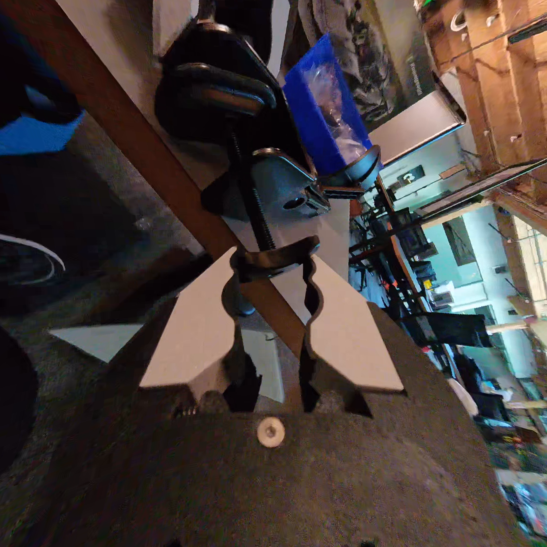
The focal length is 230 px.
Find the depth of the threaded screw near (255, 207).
13.2 centimetres

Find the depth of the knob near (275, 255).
11.7 centimetres

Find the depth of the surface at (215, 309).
8.7 centimetres

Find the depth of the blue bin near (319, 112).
37.2 centimetres

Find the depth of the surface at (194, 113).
12.8 centimetres

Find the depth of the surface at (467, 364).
283.6 centimetres

